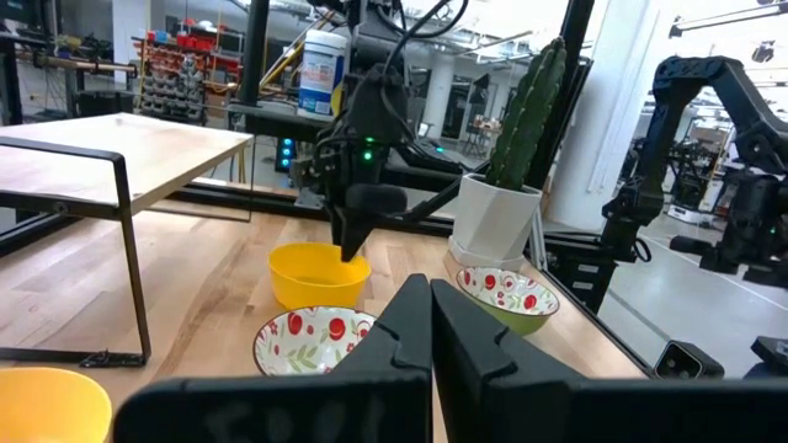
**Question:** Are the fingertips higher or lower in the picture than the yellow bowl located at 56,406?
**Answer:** The fingertips are higher in the picture.

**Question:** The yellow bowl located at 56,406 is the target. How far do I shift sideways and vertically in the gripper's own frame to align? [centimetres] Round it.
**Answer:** Go 21 cm to the left and 13 cm down.

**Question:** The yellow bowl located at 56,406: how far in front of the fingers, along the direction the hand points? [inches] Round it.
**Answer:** Looks like 3 in.

